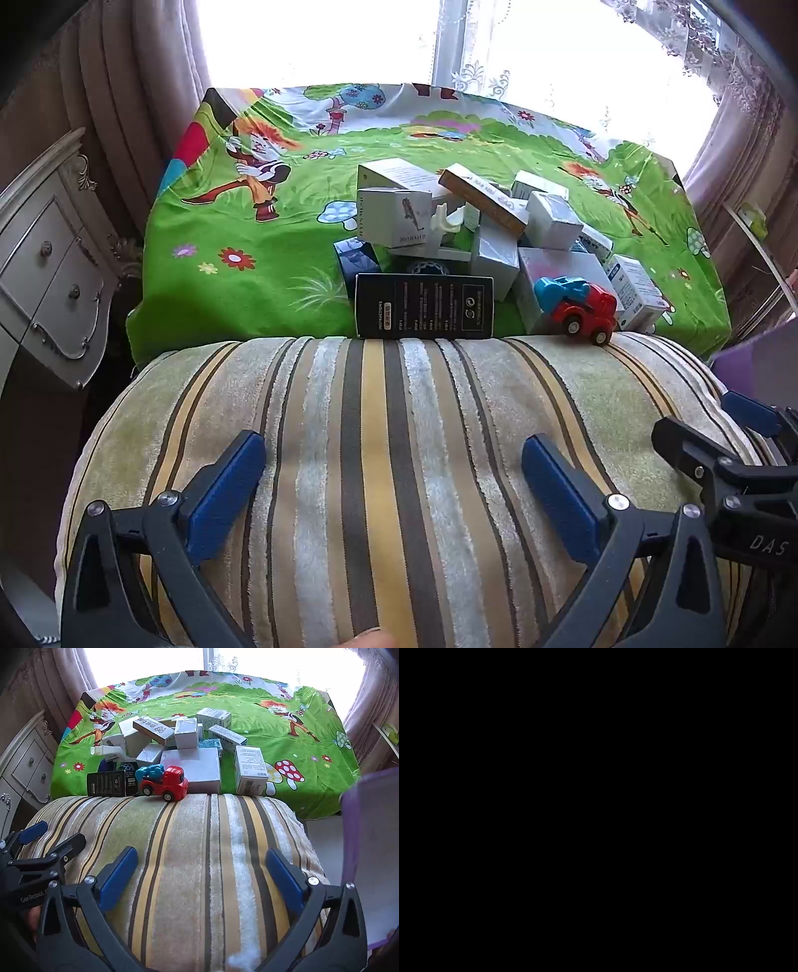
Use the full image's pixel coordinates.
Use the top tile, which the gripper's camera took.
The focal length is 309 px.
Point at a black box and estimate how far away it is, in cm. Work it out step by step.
Location: (424, 305)
Opposite edges: (353, 306), (494, 306)
Apparent size = 494 - 353 = 141 px
True size ≈ 8.5 cm
Distance from the camera = focal length * true size / apparent size = 309 * 8.5 / 141 = 18.6 cm
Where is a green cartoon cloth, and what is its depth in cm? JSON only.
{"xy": [240, 235], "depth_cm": 26.2}
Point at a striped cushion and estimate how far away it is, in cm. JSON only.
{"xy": [380, 400], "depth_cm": 12.3}
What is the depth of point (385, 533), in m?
0.084
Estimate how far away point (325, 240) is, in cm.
26.7
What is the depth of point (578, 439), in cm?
10.9
